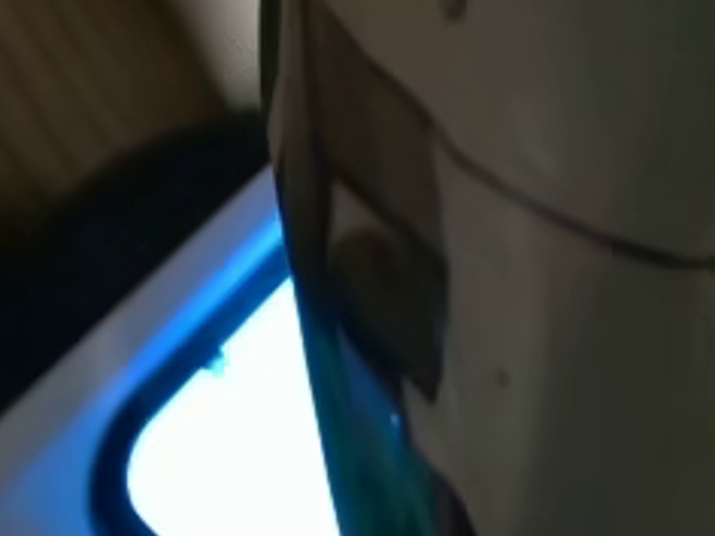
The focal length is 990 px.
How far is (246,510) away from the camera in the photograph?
15.0 centimetres

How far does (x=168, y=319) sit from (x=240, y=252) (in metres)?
0.014

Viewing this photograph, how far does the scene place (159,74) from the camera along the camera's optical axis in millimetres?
243

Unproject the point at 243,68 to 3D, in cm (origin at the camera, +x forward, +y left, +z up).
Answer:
(24.1, 2.6, 4.8)

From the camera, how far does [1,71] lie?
20.9 centimetres

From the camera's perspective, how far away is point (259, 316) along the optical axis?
0.147 meters

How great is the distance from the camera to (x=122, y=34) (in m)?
0.234

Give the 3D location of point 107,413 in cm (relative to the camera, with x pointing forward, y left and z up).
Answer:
(13.3, 3.1, -1.8)

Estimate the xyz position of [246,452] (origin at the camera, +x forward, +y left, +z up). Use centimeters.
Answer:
(14.9, 1.5, -2.7)

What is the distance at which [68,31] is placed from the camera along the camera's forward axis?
0.729 feet

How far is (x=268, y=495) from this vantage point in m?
0.152

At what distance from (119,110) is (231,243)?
10.1 cm

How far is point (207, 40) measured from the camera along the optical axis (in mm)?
241

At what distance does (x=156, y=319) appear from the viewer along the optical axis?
0.138 metres
